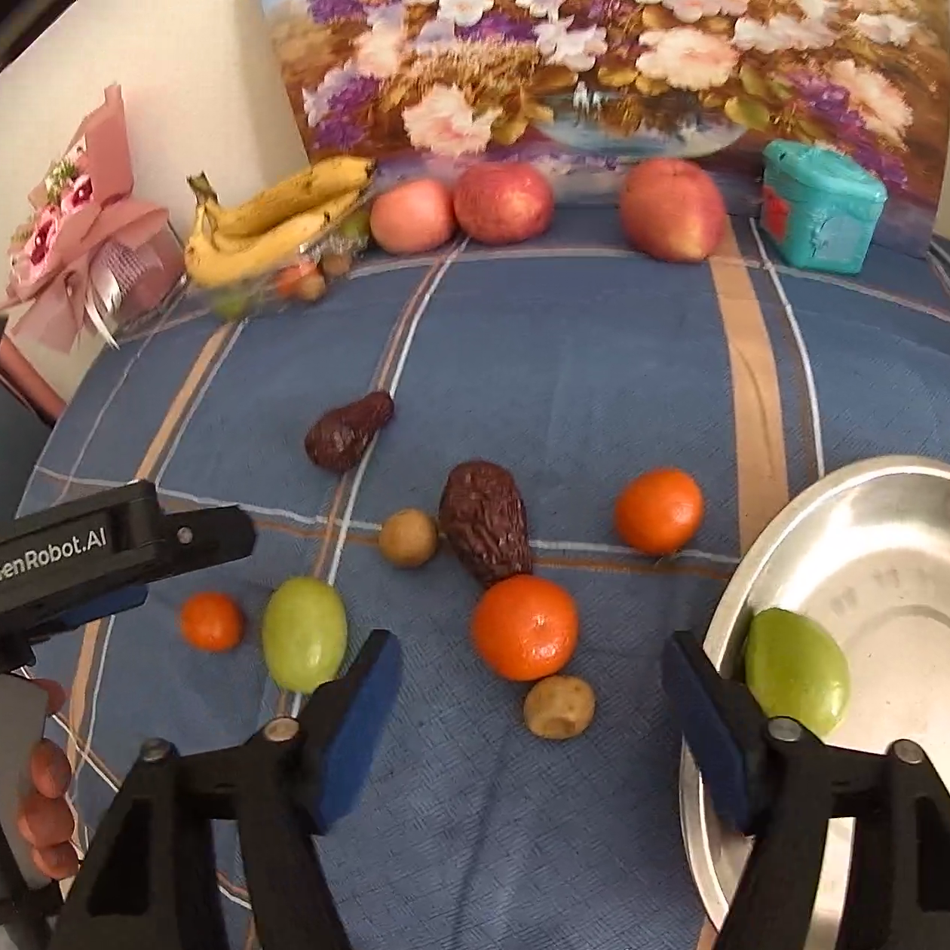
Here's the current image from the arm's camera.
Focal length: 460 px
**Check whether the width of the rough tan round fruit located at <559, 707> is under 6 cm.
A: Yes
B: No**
A: Yes

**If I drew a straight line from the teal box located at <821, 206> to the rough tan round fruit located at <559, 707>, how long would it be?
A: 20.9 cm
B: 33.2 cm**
B: 33.2 cm

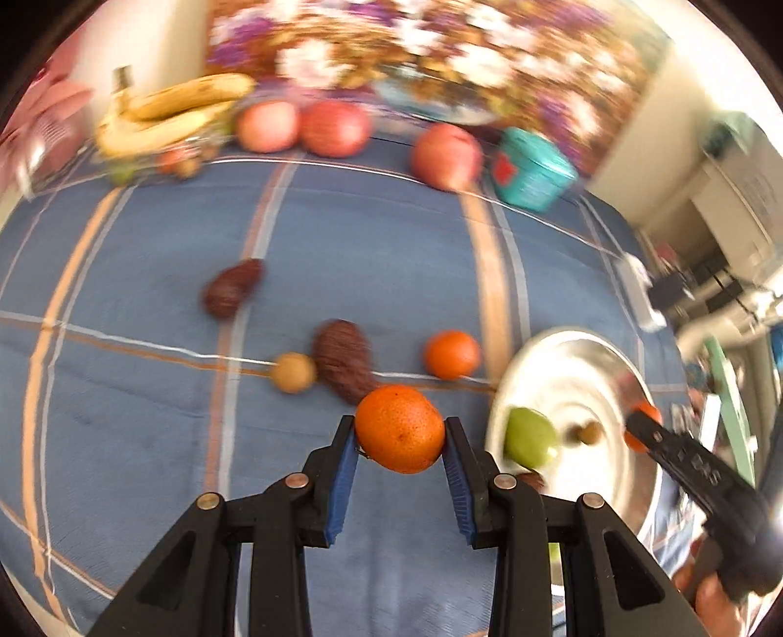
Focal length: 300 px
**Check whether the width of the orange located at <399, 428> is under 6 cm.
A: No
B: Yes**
B: Yes

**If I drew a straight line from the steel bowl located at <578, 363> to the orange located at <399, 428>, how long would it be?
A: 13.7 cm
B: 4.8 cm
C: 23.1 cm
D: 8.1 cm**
C: 23.1 cm

